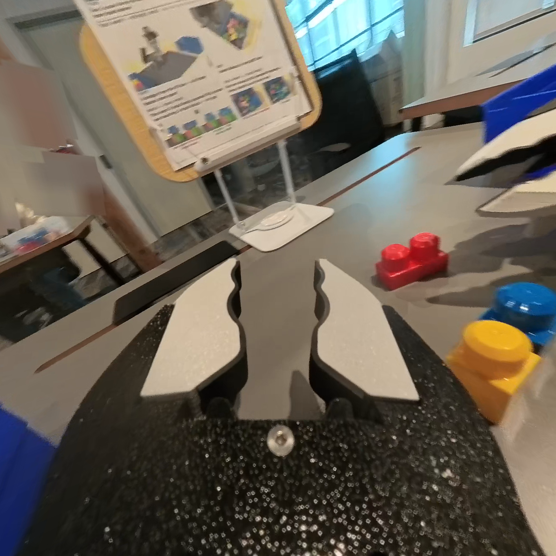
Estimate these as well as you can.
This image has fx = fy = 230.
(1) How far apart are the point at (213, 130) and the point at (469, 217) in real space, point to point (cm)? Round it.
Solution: A string stretched from the point at (213, 130) to the point at (469, 217) would measure 41 centimeters.
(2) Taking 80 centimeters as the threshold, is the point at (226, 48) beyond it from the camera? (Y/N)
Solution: N.
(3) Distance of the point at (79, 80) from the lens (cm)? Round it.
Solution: The distance between the lens and the point at (79, 80) is 262 centimeters.
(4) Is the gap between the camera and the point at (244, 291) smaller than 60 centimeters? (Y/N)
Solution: Y.
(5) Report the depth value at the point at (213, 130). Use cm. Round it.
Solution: The camera is separated from the point at (213, 130) by 39 centimeters.
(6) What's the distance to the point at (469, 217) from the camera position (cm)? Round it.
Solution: The point at (469, 217) sits 30 centimeters from the camera.
